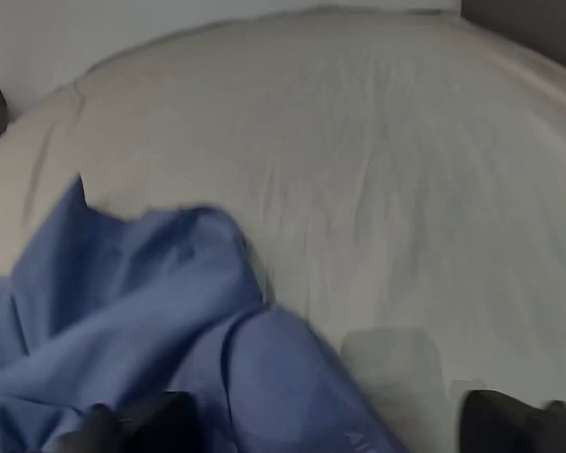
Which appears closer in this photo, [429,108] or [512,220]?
[512,220]

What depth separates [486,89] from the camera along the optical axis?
283mm

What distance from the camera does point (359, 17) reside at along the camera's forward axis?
2.066ft

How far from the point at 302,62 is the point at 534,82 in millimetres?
352

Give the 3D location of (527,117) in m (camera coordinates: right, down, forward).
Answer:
(0.259, -0.131, 0.234)

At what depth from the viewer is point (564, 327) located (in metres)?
0.100

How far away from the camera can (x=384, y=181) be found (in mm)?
196

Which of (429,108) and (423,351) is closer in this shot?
(423,351)

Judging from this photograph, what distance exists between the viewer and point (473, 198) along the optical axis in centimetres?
17.1

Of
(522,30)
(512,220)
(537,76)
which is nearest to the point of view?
(512,220)

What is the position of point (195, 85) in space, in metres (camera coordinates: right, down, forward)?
(-0.134, -0.209, 0.402)

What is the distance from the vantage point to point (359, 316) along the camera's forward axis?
136 mm

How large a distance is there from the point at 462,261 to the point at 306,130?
17.4 cm

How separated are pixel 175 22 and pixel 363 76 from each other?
3.363ft

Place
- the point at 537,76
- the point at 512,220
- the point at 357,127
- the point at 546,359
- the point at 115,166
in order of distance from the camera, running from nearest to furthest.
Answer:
the point at 546,359 < the point at 512,220 < the point at 357,127 < the point at 115,166 < the point at 537,76

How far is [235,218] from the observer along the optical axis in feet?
0.650

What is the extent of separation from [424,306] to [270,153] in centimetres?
16.9

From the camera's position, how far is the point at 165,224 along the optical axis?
9.77 inches

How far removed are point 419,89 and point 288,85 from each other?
15.3 centimetres

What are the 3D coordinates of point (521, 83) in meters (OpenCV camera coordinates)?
(0.324, -0.220, 0.296)

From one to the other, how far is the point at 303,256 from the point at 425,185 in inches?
3.94

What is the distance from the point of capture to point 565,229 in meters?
0.138

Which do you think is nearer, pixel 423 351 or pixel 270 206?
pixel 423 351
